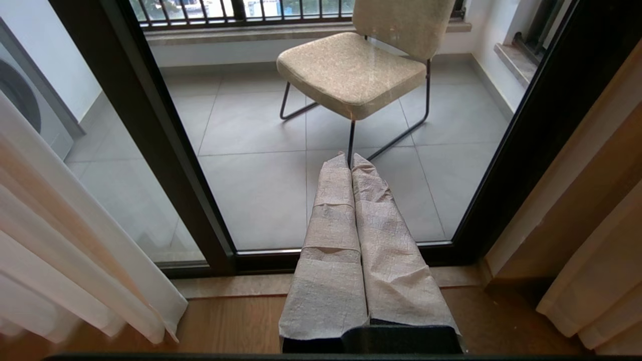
How far from the point at (166, 104) is the point at (101, 249) (centimetres)? Number only. Answer: 33.9
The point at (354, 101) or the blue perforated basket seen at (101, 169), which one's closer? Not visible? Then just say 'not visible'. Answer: not visible
closer one? the point at (140, 110) / the point at (241, 57) Answer: point at (140, 110)
